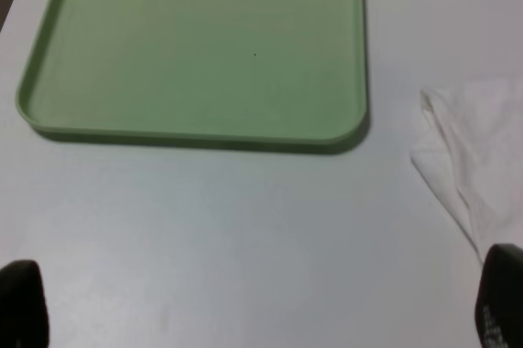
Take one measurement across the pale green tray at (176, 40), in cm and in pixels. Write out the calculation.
Physical size ≈ 25.7 cm
Edge pixels: (37, 41), (364, 41)
Size in pixels = 364 - 37 = 327 px
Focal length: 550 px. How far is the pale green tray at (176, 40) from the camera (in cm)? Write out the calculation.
Depth = focal length * physical size / size in pixels = 550 * 25.7 / 327 = 43.2 cm
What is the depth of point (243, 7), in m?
0.458
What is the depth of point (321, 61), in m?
0.421
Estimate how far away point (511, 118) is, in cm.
37.7
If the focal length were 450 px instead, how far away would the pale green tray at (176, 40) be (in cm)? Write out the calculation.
Depth = focal length * physical size / size in pixels = 450 * 25.7 / 327 = 35.4 cm
